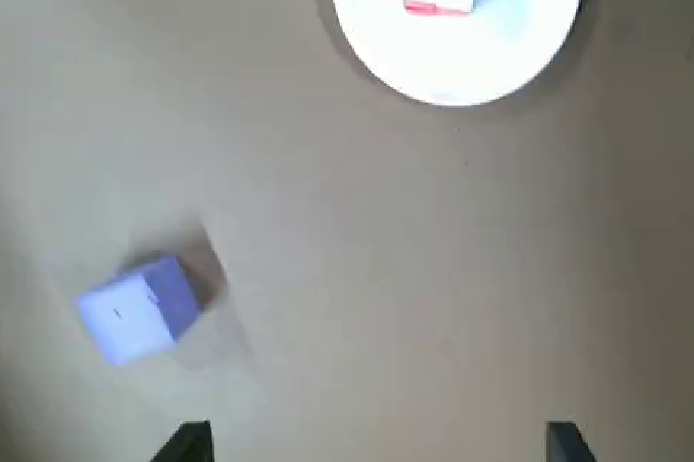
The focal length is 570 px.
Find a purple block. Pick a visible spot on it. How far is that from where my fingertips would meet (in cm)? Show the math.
Where the fingertips would meet: at (384, 426), depth ~ 15.6 cm
Purple block: at (138, 305), depth ~ 42.3 cm
Forward = object depth - fingertip depth = 42.3 - 15.6 = 26.7 cm
Right of the fingertips ~ -20.0 cm
Down from the fingertips ~ 0.3 cm
Straight-line distance = sqrt(forward**2 + right**2 + down**2) = sqrt(26.7**2 + (-20.0)**2 + 0.3**2) = 33.4 cm
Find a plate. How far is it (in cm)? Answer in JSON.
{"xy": [528, 38], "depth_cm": 42.5}
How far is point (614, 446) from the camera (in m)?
0.520
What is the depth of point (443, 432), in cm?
51.6
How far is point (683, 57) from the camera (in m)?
0.442
